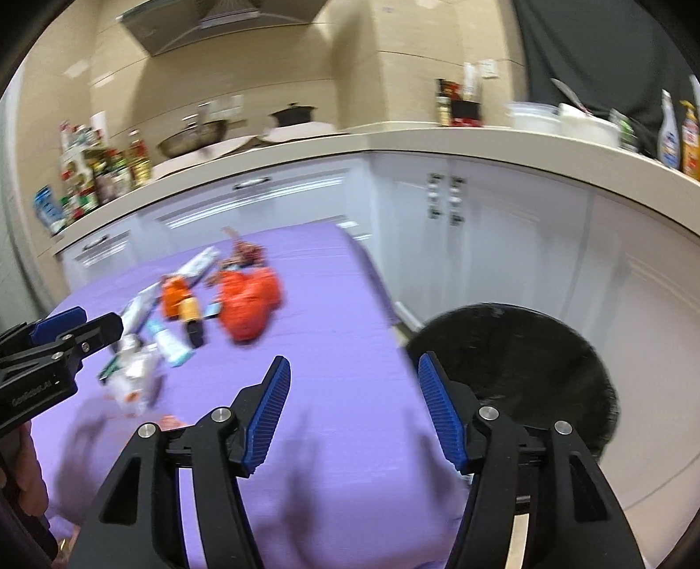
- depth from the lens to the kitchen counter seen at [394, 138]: 68.9 cm
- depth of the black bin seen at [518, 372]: 34.6 cm
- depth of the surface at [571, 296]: 35.7 cm
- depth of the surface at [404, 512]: 10.2 cm
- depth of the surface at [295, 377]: 19.2 cm
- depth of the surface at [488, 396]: 38.5 cm
